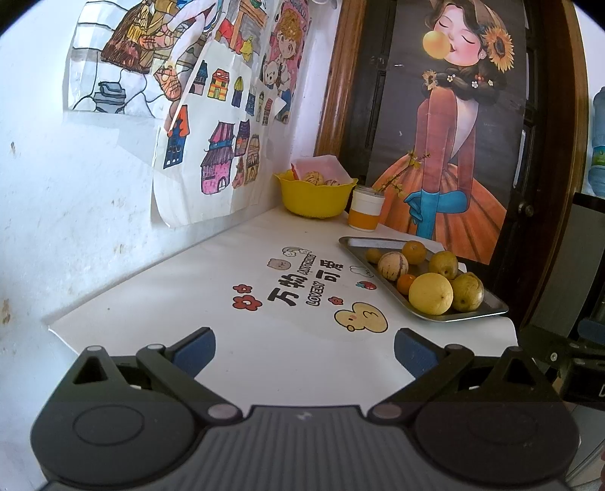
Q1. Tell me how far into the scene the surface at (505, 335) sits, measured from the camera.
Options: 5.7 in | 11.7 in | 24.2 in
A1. 11.7 in

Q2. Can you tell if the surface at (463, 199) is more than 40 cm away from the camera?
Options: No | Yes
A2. Yes

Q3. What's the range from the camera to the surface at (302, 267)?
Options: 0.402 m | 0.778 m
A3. 0.402 m

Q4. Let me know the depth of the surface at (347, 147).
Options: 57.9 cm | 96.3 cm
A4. 96.3 cm

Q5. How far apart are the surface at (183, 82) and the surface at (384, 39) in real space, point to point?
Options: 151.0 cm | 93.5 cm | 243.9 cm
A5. 93.5 cm

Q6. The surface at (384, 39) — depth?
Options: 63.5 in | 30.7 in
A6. 30.7 in

